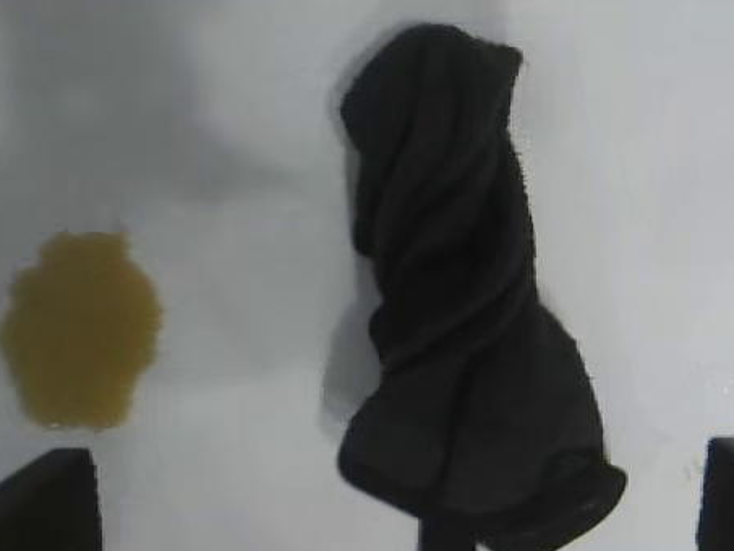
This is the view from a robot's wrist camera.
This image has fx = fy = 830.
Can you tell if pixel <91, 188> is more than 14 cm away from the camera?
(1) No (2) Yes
(2) Yes
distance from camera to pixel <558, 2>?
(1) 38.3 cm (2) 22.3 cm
(2) 22.3 cm
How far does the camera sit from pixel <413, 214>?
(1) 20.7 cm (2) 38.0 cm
(1) 20.7 cm
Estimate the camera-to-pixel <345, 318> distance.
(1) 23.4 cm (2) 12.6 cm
(1) 23.4 cm
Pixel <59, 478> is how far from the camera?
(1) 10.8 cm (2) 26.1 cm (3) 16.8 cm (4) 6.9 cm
(1) 10.8 cm
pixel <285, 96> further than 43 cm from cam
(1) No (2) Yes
(1) No
